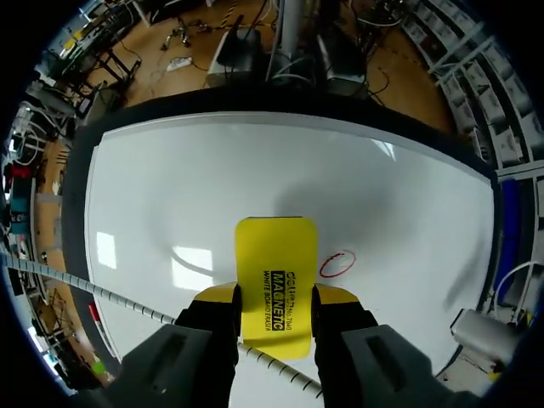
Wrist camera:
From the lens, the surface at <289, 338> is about 9.7 cm away.
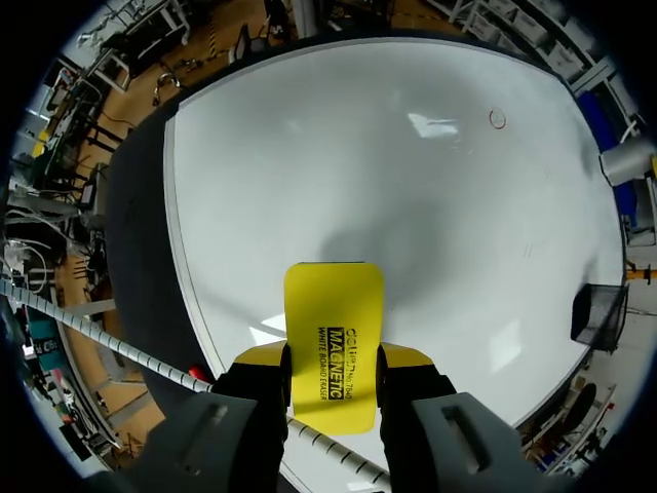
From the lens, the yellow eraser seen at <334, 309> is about 10.1 cm away.
